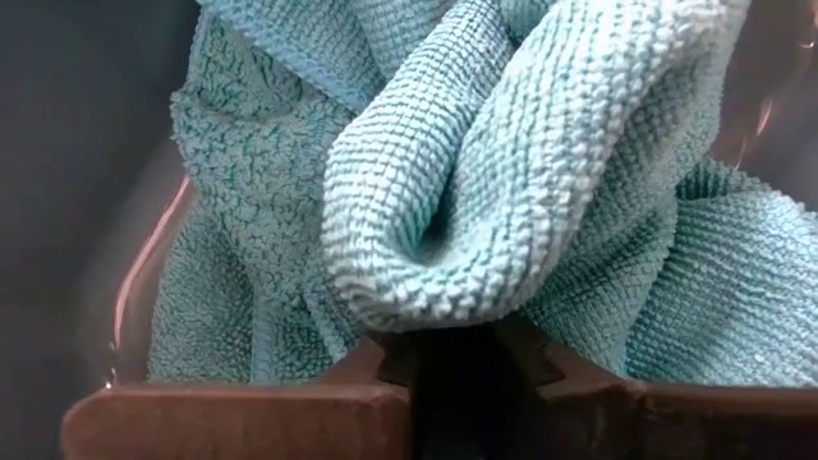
Camera frame vertical offset sign from the gripper's centerline for the teal towel at <513, 166> ... Up
depth to the teal towel at <513, 166> ... 3 inches
